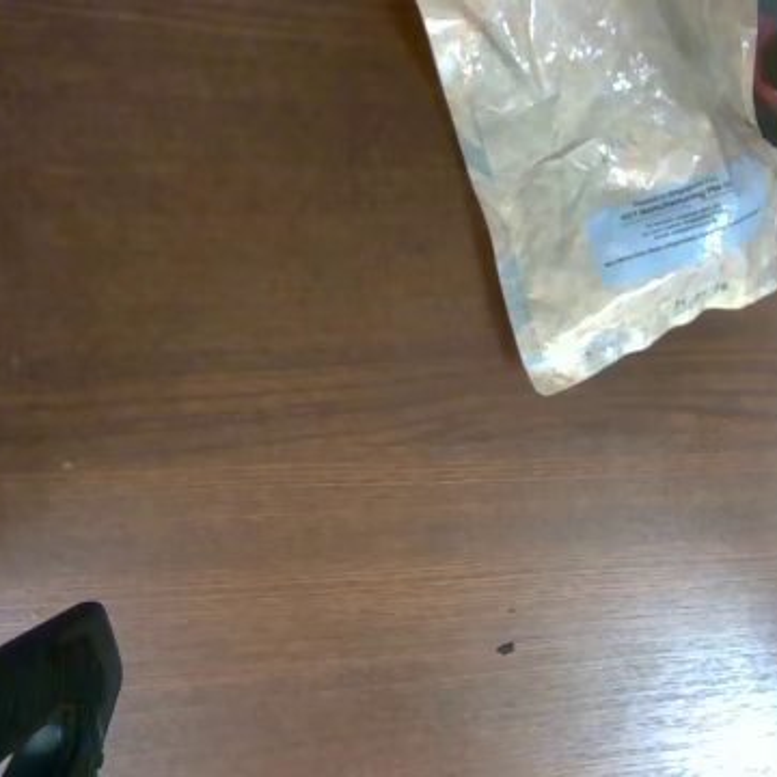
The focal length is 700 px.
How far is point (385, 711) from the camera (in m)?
0.316
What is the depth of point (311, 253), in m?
0.297
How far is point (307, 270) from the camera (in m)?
0.297
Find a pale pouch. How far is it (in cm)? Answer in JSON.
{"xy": [633, 184], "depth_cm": 28.6}
